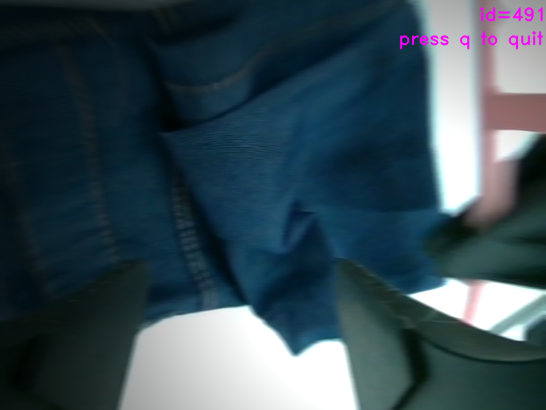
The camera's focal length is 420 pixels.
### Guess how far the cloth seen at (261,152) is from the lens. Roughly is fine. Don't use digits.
twenty-two centimetres

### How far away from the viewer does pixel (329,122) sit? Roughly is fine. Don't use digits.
twenty-five centimetres

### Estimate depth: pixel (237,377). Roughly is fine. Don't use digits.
thirty centimetres

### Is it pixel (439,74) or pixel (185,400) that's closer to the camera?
pixel (185,400)

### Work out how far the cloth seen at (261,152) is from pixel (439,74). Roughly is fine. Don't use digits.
twenty-one centimetres

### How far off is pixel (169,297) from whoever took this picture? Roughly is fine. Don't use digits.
twenty-four centimetres

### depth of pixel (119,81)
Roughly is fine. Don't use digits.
twenty-one centimetres

